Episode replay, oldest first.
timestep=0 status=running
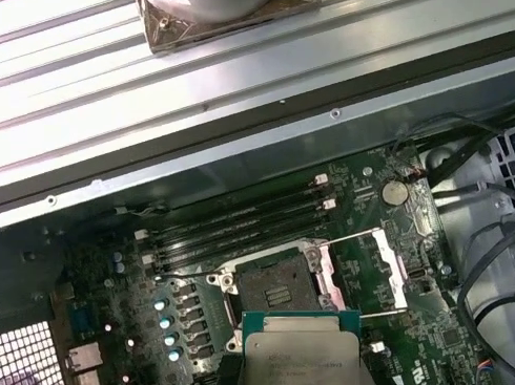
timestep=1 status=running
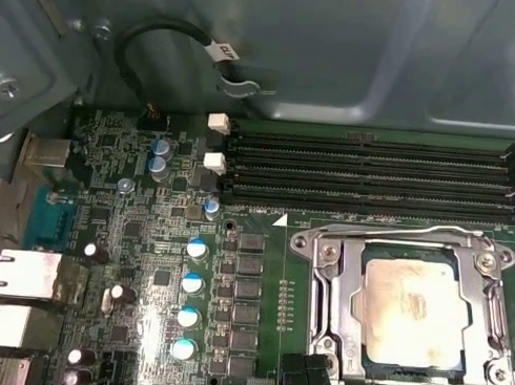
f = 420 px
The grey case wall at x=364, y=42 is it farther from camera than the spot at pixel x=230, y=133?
no
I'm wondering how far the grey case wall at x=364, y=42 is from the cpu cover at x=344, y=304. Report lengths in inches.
About 4 inches, straight-line.
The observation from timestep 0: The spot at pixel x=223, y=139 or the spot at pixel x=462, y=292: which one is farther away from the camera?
It would be the spot at pixel x=462, y=292.
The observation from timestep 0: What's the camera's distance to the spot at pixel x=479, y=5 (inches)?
Approximately 15 inches.
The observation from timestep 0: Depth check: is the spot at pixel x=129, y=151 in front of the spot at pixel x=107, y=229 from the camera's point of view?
yes
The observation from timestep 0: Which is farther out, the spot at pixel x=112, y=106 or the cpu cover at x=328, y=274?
The spot at pixel x=112, y=106.
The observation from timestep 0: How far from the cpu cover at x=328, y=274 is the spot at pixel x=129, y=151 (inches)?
About 7 inches.
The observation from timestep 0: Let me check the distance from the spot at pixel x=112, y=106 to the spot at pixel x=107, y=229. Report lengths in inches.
It's about 5 inches.
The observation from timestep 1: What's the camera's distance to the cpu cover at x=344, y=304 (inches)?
Approximately 7 inches.
